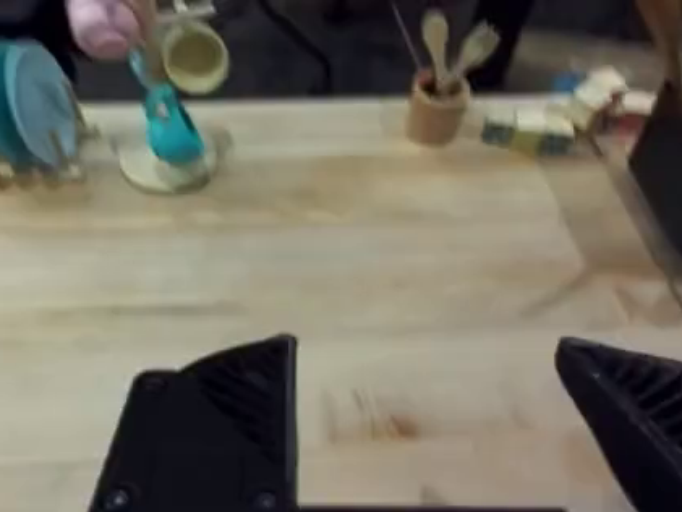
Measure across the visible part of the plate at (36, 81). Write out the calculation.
Actual size ≈ 11.3 cm
Edges: (26, 43), (56, 164)
Size in pixels = √((56 − 26)² + (164 − 43)²) = 125 px
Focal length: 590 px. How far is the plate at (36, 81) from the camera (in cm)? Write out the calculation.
Distance = focal length × actual size ÷ size in pixels = 590 × 11.3 ÷ 125 = 53.3 cm
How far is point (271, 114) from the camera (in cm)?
68.0
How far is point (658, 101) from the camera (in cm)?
53.9
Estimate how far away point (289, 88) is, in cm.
205.0
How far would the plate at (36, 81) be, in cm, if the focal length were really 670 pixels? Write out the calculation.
Distance = focal length × actual size ÷ size in pixels = 670 × 11.3 ÷ 125 = 60.6 cm
